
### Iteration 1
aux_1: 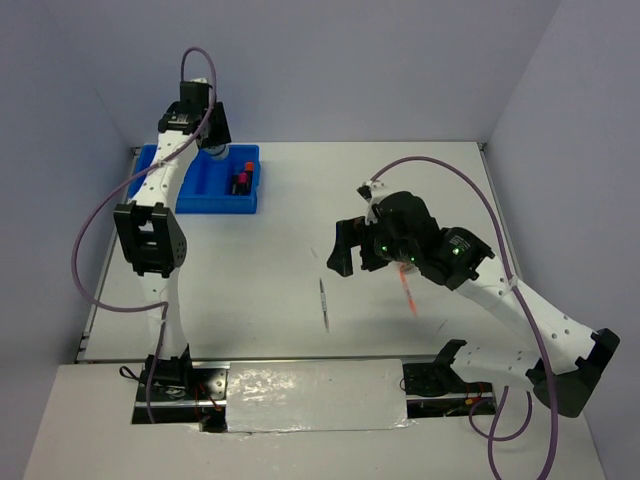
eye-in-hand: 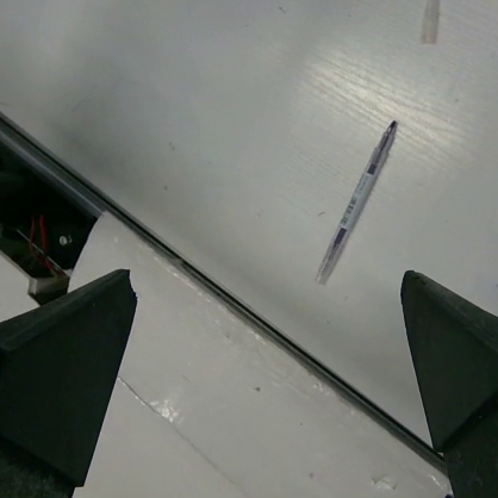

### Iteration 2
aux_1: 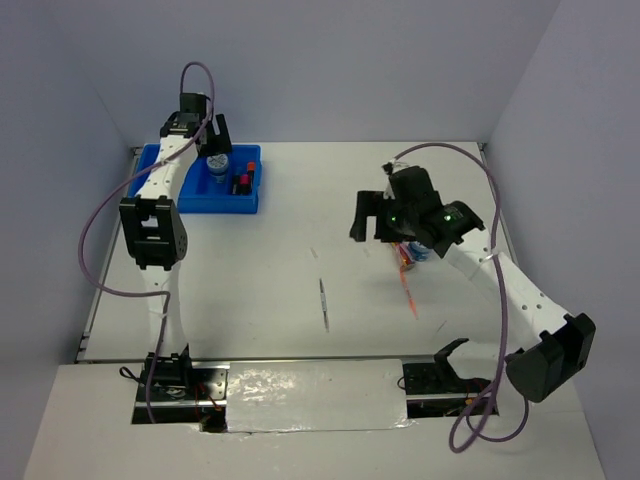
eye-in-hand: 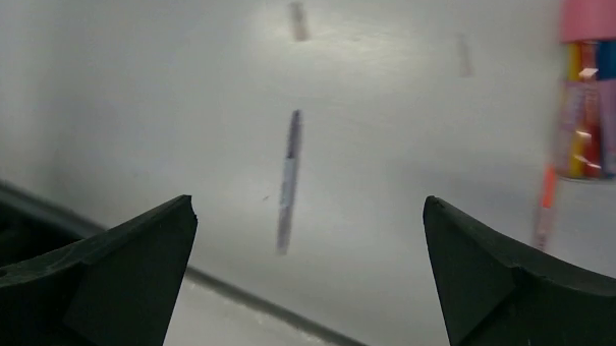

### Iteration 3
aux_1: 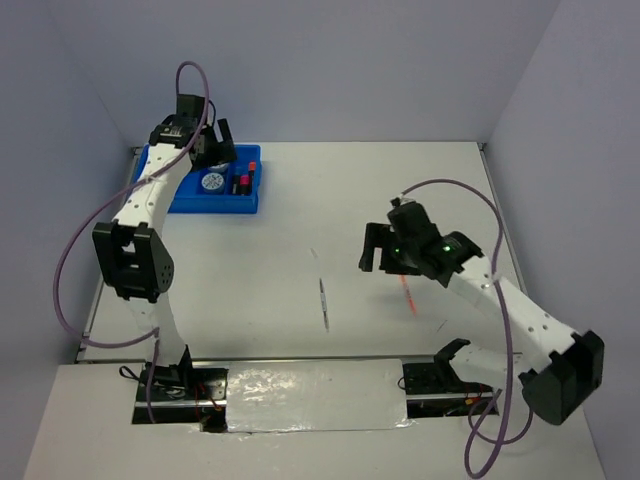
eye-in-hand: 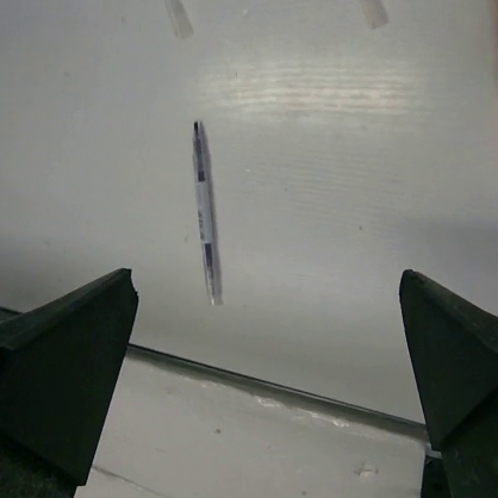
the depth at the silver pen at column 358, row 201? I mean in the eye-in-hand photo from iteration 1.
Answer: About 37.6 centimeters
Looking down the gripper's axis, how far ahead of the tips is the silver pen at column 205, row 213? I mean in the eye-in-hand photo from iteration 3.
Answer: About 15.8 centimeters
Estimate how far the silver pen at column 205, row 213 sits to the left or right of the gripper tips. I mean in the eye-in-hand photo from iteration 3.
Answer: Left: 5.7 centimeters
